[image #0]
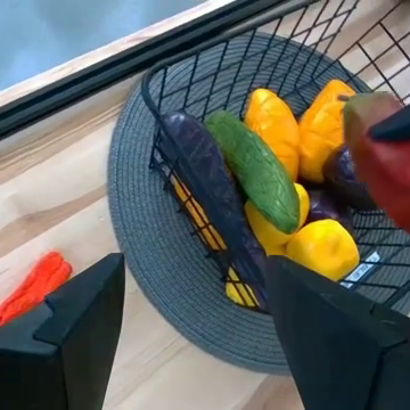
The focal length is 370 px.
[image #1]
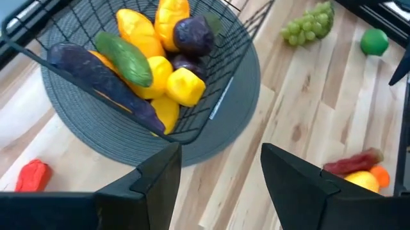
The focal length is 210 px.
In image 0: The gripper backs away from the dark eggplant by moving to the left.
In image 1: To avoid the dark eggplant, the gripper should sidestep right.
